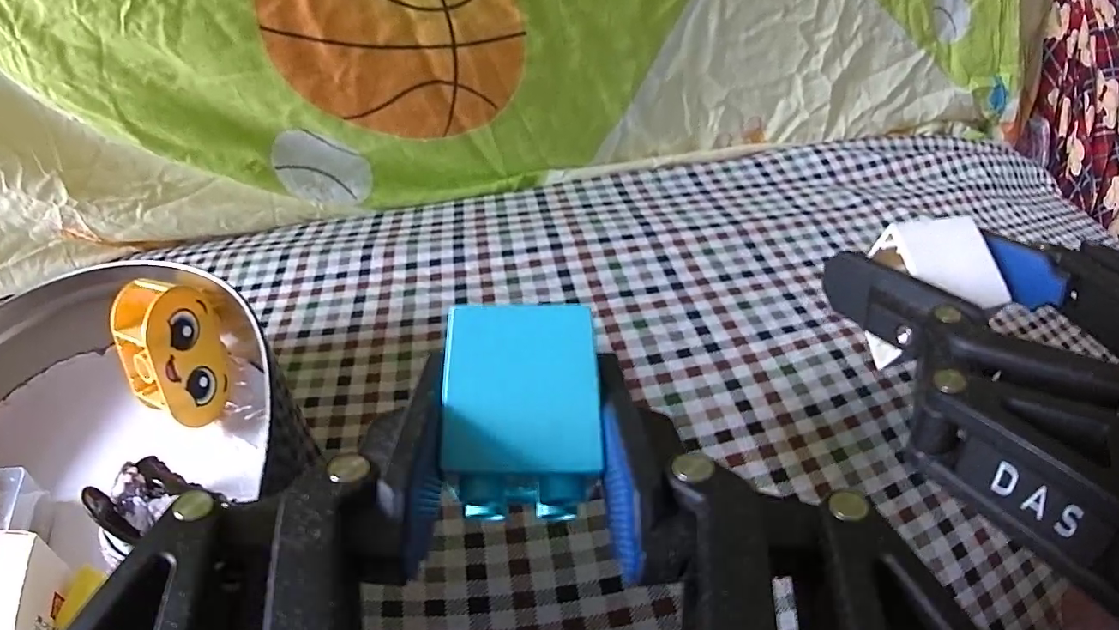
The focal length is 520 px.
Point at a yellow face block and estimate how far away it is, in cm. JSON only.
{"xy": [181, 364], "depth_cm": 17.5}
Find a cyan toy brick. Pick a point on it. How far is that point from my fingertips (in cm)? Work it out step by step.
Where the fingertips would meet: at (519, 373), depth ≈ 13.1 cm
Cyan toy brick: at (520, 390), depth ≈ 10.1 cm
Forward = object depth - fingertip depth = 10.1 - 13.1 = -3.0 cm
Right of the fingertips ≈ 0.0 cm
Down from the fingertips ≈ -0.5 cm
Straight-line distance = √(forward² + right² + down²) = √((-3.0)² + 0.0² + (-0.5)²) = 3.0 cm
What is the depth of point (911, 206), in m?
0.30
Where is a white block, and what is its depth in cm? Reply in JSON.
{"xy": [940, 257], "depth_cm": 11.0}
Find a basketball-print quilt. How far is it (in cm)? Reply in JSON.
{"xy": [391, 21], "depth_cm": 27.5}
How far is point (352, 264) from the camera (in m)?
0.30
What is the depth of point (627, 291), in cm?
26.5
